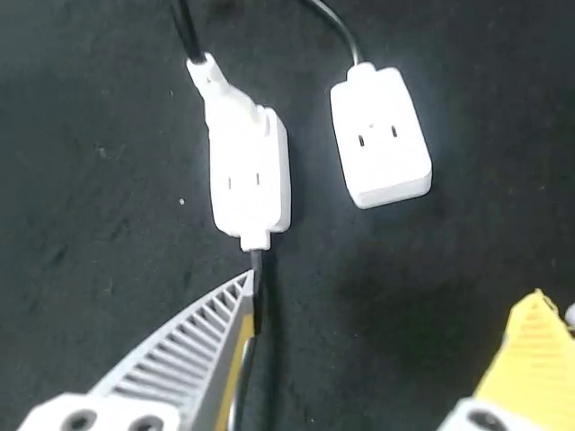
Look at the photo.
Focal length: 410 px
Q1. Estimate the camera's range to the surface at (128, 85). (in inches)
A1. 8.4 inches

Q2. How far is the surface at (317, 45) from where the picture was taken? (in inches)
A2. 7.5 inches

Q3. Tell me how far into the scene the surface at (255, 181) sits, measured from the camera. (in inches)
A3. 6.3 inches

